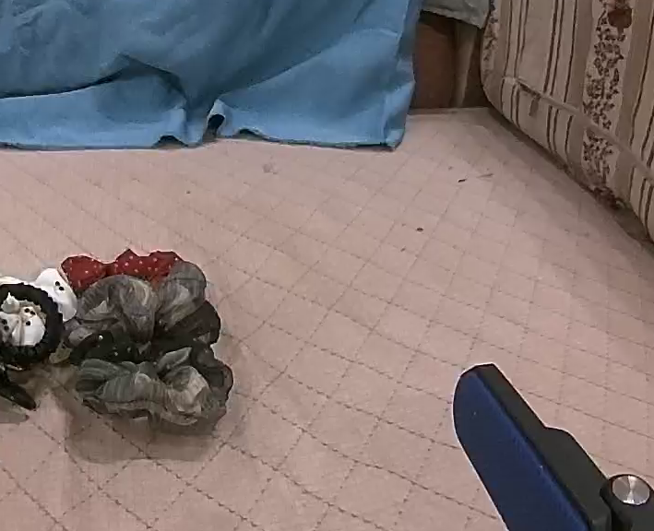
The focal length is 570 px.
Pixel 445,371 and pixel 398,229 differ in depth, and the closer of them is pixel 445,371.
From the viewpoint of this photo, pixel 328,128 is 25 in away.
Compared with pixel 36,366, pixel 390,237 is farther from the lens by 7 in.
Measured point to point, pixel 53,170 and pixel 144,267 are 9 in apart.
